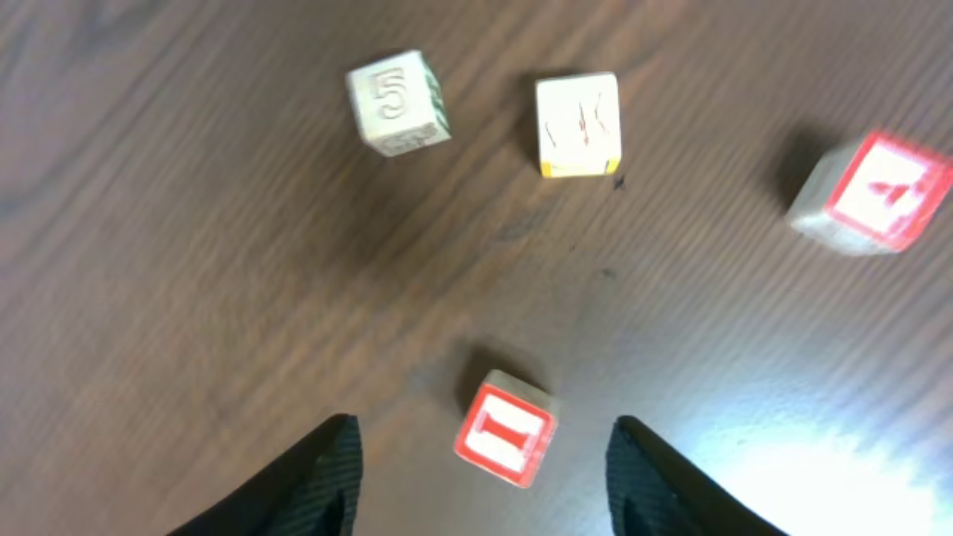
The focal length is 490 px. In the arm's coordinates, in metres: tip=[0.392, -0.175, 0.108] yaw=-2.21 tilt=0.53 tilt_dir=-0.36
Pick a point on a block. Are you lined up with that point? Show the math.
Block: pixel (392, 87)
Going straight down, the gripper lands at: (520, 361)
Gap right in the picture ≈ -0.049 m
Gap up in the picture ≈ 0.109 m
Picture right, in the arm's axes = (cos(yaw), sin(yaw)) = (cos(-2.21), sin(-2.21)) = (-0.597, -0.803)
Picture up, in the arm's axes = (-sin(yaw), cos(yaw)) = (0.803, -0.597)
Move = gap right × picture right + gap up × picture up = -0.049 × (-0.597, -0.803) + 0.109 × (0.803, -0.597) = (0.117, -0.026) m
Target = tip + move = (0.392, -0.175) + (0.117, -0.026) = (0.509, -0.201) m
Distance to move = √(0.117² + (-0.026)²) = 0.120 m
Lined up (within 0.02 m)? 0.120 ≥ 0.02, so no
